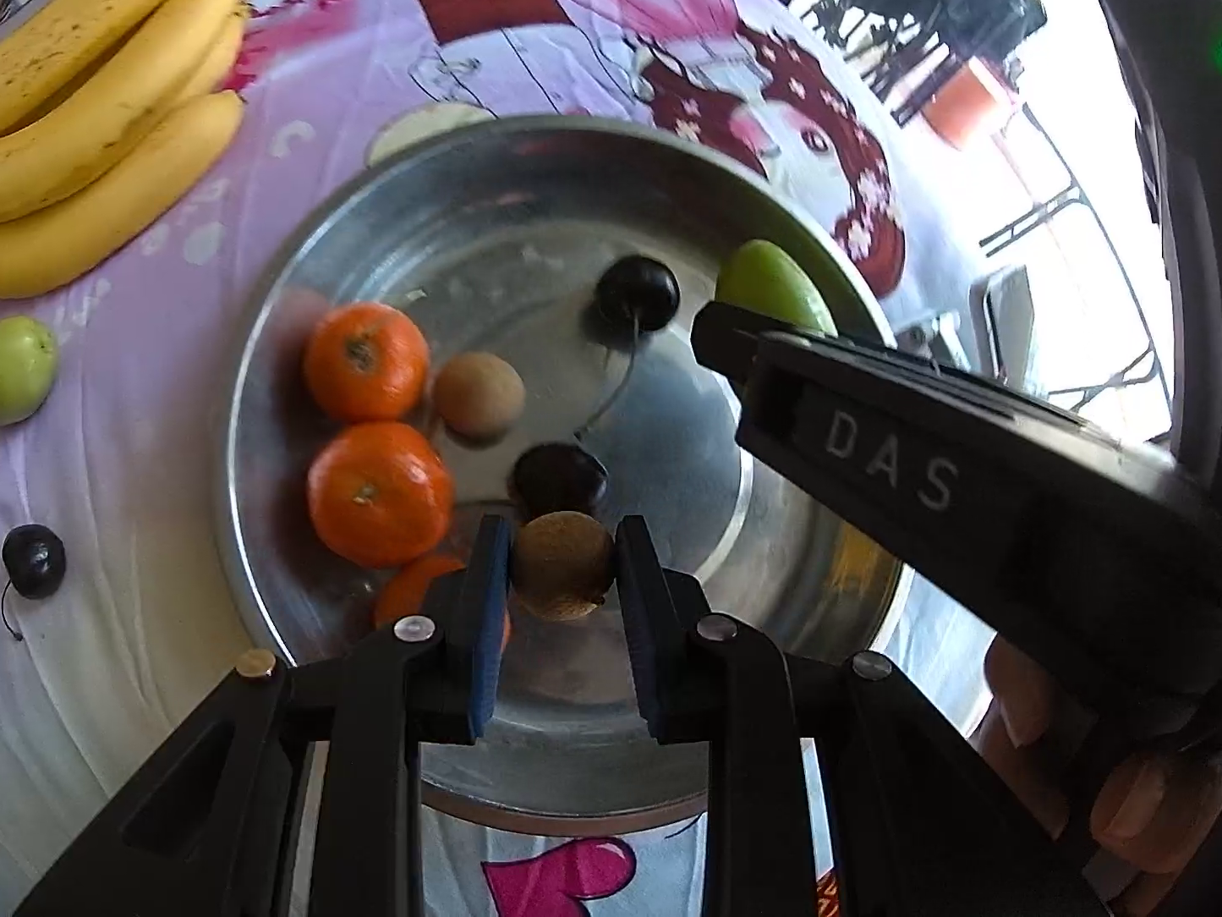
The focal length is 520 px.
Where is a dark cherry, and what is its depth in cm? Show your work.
Position in the image: (557, 475)
Opposite edges: (512, 482), (607, 474)
Size in pixels = √((607 − 512)² + (482 − 474)²) = 95 px
True size ≈ 2.8 cm
Distance = focal length × true size ÷ size in pixels = 520 × 2.8 ÷ 95 = 15.3 cm
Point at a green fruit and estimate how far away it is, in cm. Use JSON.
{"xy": [764, 281], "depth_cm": 13.2}
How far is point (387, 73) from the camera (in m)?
0.199
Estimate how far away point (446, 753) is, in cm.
11.9
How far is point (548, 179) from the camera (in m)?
0.179
